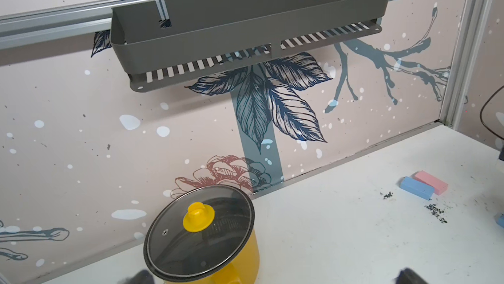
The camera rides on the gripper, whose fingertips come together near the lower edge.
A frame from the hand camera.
Prompt: Tell me the gap between the fingertips and the yellow pot located at (201,244). Roughly is fine. Tell me briefly.
Response: 293 mm.

